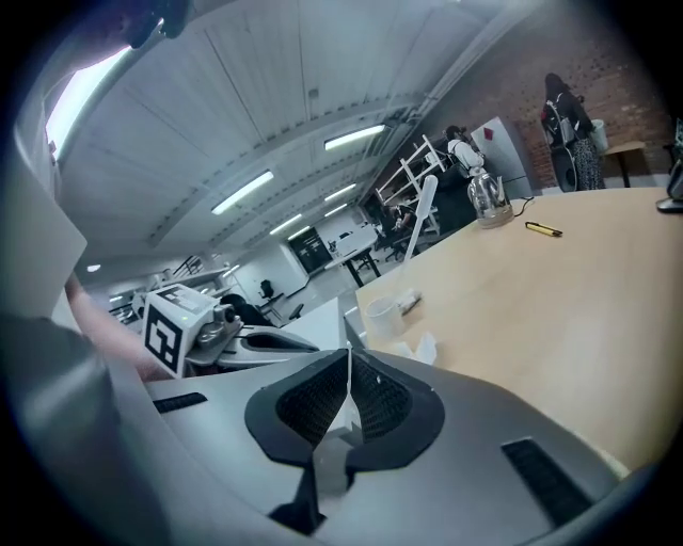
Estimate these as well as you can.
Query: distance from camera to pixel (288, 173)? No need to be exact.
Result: Measured from the camera, pixel (288, 173) is 10 ft away.
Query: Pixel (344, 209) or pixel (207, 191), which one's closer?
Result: Of pixel (207, 191) and pixel (344, 209), nearest the camera position is pixel (207, 191).
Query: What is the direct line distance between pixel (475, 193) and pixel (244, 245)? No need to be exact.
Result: Pixel (475, 193) and pixel (244, 245) are 18 ft apart.
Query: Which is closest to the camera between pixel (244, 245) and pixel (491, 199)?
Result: Pixel (244, 245) and pixel (491, 199) differ in depth, and the closer of them is pixel (491, 199).
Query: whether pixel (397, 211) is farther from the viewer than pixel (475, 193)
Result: Yes
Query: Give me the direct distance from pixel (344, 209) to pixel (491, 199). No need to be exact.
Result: The straight-line distance between pixel (344, 209) and pixel (491, 199) is 16 ft.
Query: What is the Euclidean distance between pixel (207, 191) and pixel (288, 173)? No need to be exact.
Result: The straight-line distance between pixel (207, 191) and pixel (288, 173) is 5 ft.
